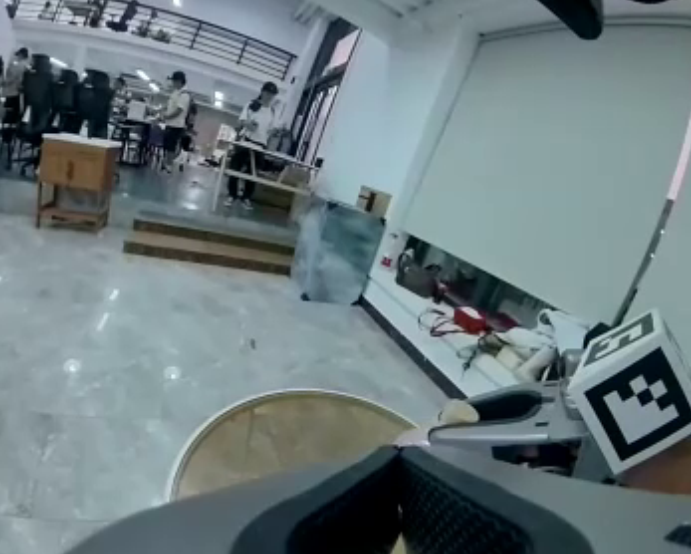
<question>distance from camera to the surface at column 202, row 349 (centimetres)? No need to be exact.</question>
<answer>142 cm.</answer>
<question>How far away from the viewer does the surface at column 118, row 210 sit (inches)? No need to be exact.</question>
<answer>97 in.</answer>
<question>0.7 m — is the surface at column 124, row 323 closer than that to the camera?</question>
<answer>No.</answer>
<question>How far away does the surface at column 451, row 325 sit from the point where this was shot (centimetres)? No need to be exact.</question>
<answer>172 cm.</answer>
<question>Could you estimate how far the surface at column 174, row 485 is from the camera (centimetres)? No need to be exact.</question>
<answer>39 cm.</answer>
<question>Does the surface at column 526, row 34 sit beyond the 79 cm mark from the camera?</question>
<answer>Yes.</answer>
